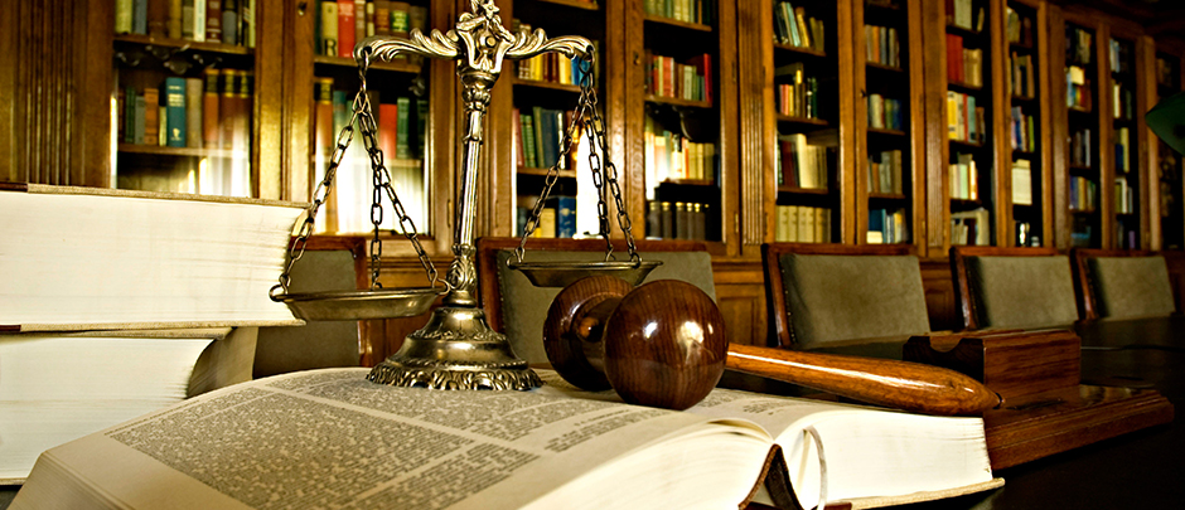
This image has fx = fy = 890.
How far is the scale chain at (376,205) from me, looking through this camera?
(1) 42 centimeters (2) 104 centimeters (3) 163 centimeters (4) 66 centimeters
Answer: 4
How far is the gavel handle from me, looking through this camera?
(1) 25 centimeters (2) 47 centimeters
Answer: 2
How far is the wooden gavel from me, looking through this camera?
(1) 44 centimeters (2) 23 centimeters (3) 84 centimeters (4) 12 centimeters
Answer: 1
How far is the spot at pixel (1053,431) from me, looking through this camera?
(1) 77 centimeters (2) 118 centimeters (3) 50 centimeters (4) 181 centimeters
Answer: 3
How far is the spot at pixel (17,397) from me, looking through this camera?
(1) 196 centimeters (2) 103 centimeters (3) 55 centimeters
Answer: 3
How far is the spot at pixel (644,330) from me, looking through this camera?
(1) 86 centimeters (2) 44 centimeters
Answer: 2
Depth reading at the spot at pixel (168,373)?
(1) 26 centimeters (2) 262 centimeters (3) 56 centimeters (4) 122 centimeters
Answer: 3
